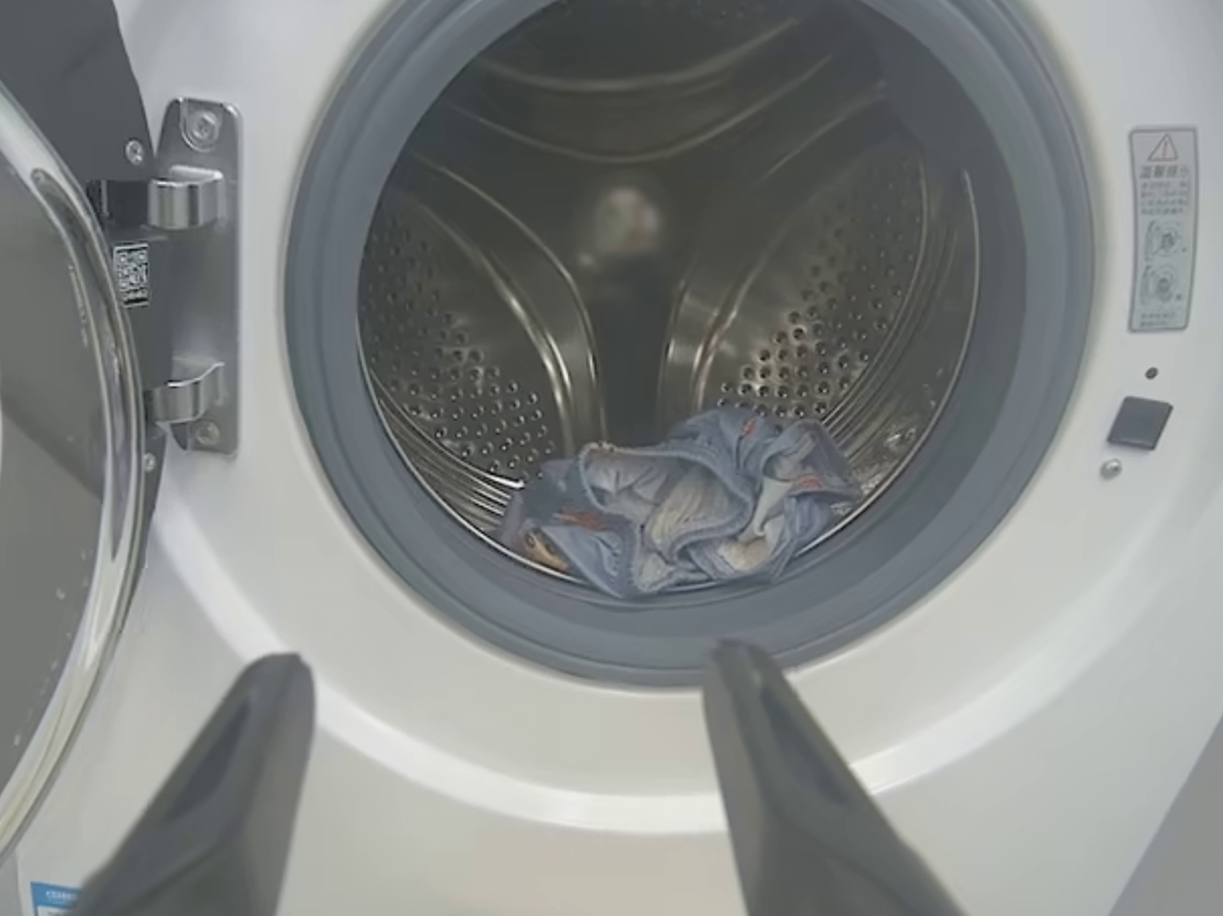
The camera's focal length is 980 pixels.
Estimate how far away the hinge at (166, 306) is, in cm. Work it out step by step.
Actual span ≈ 12.3 cm
Edges: (165, 429), (169, 103)
Span in pixels = √((169 − 165)² + (429 − 103)²) = 326 px
Depth = focal length × actual span / span in pixels = 980 × 12.3 / 326 = 37.0 cm
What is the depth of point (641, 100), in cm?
68.6
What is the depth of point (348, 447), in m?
0.426
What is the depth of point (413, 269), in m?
0.762
